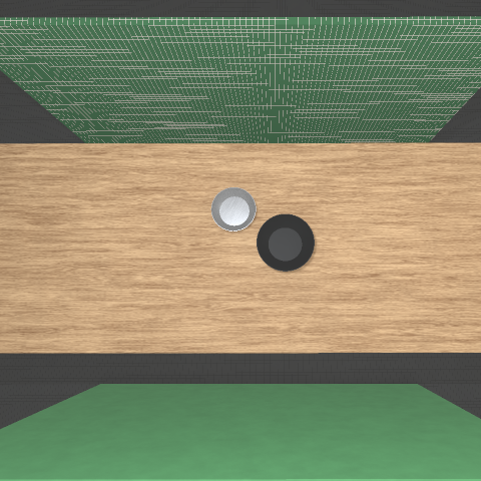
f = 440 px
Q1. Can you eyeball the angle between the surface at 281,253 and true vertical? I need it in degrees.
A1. 90 degrees.

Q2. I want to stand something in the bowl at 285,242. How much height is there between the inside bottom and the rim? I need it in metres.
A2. 0.036 m.

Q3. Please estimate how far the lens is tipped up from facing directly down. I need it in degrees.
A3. 10 degrees.

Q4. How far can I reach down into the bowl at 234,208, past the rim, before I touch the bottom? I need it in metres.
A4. 0.025 m.

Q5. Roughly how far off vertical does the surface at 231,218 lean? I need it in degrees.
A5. 89 degrees.

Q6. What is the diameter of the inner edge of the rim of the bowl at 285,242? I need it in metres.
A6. 0.146 m.

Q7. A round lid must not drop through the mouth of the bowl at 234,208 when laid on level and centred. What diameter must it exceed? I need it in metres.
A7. 0.115 m.

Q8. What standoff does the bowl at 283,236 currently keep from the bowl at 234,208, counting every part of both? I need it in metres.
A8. 0.029 m.

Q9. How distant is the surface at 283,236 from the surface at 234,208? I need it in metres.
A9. 0.148 m.

